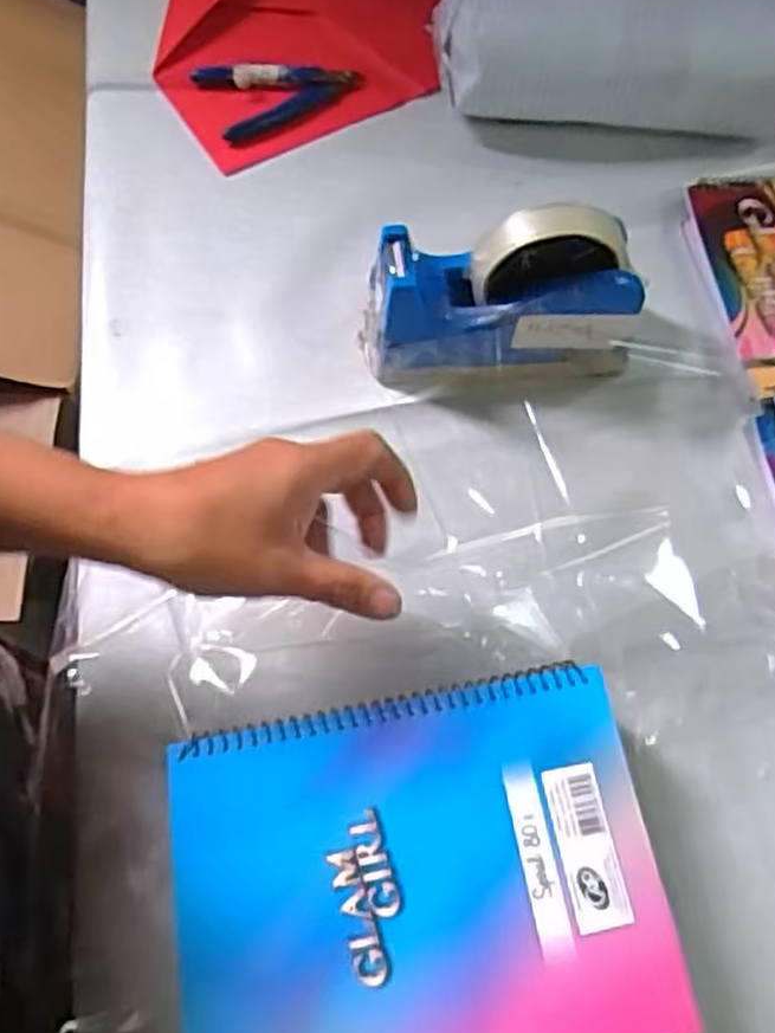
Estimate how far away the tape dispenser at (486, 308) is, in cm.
50.1
